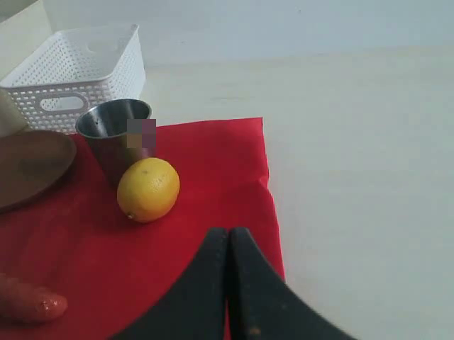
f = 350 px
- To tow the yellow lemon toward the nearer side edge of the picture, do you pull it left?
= yes
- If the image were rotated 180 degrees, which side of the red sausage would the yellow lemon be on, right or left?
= left
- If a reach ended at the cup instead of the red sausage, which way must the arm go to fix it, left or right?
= left
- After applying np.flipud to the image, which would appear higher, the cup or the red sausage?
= the red sausage
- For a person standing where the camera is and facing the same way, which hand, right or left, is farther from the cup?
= right
